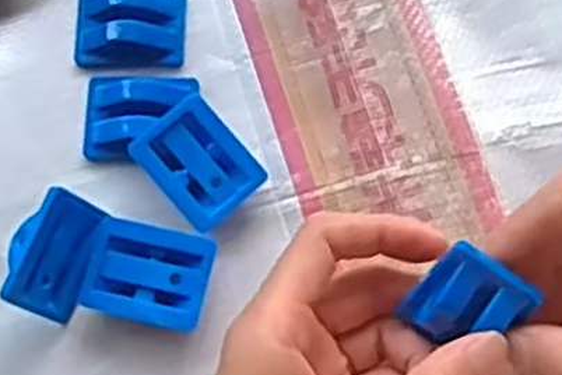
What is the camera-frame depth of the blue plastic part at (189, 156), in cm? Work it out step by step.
Edges: (160, 119), (238, 209)
Physical size across the line of sight ≈ 4.6 cm
Apparent size = √((238 - 160)² + (209 - 119)²) = 119 px
Focal length ≈ 960 px
Depth = focal length × physical size / apparent size = 960 × 4.6 / 119 = 37.1 cm
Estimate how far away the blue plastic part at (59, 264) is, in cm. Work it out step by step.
Edges: (70, 191), (30, 313)
Physical size across the line of sight ≈ 4.8 cm
Apparent size = √((70 - 30)² + (313 - 191)²) = 128 px
Depth = focal length × physical size / apparent size = 960 × 4.8 / 128 = 36.0 cm
